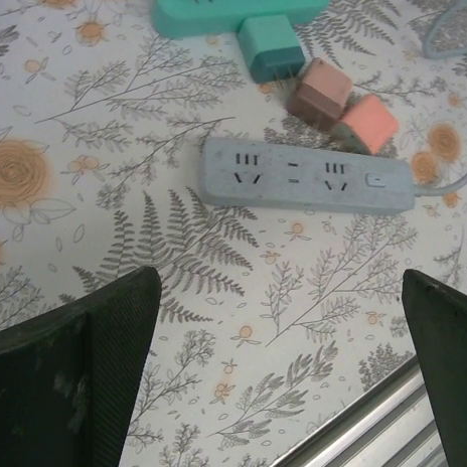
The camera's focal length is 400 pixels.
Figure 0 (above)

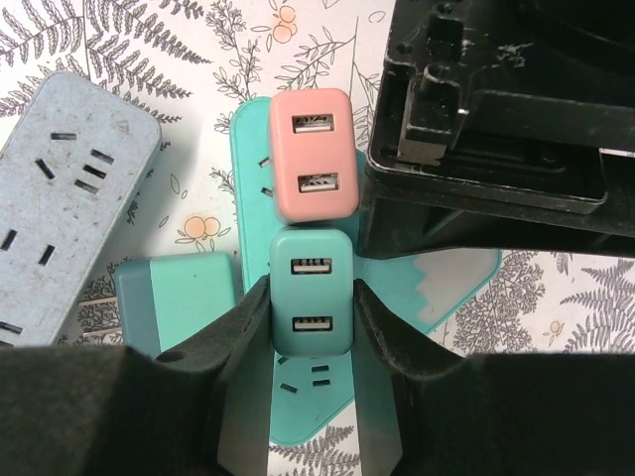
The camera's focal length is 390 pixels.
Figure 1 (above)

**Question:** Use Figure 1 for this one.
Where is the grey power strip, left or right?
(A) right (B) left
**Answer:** B

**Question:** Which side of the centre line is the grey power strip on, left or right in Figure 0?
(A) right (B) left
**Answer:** A

